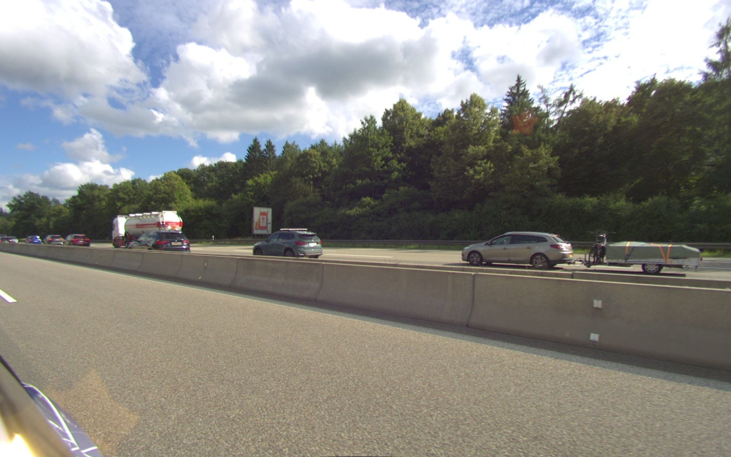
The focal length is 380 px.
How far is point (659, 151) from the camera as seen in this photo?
33765 millimetres

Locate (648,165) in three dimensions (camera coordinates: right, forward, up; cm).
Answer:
(2721, 3575, 560)

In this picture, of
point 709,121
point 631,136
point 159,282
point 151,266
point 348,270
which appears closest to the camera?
point 348,270

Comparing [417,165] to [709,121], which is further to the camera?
[417,165]

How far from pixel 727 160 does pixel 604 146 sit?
9.35 m

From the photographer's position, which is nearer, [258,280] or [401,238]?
[258,280]

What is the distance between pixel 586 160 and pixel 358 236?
2539 centimetres

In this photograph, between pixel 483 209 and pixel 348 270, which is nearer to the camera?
pixel 348 270

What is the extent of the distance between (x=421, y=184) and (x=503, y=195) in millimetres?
20936

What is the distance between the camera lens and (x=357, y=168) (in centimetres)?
5802

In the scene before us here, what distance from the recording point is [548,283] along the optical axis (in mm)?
5316

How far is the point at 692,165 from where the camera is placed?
33.7 m

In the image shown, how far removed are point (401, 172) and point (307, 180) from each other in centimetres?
2304

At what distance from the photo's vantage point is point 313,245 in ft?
60.9

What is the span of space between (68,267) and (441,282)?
1940 cm

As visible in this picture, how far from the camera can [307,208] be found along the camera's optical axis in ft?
177

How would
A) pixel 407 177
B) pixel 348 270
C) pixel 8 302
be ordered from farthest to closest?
1. pixel 407 177
2. pixel 8 302
3. pixel 348 270

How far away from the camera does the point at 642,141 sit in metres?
36.1

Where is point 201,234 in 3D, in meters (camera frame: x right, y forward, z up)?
(-29.11, 69.86, -1.28)

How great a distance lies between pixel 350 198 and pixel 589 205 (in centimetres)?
3156

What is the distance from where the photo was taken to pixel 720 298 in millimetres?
4157

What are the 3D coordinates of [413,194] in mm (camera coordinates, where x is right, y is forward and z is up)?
(6037, 42663, 3589)

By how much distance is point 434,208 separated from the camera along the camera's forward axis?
1990 inches
